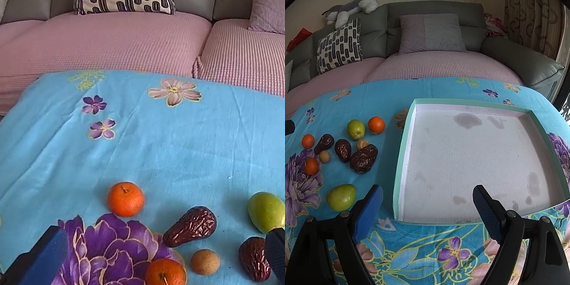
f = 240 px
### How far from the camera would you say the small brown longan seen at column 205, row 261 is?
Around 18.8 cm.

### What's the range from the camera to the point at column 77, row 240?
Around 22.6 cm.

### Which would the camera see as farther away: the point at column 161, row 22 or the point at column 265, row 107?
The point at column 161, row 22.

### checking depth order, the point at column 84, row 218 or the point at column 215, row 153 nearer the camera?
The point at column 84, row 218.

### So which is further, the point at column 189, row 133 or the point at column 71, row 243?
The point at column 189, row 133.

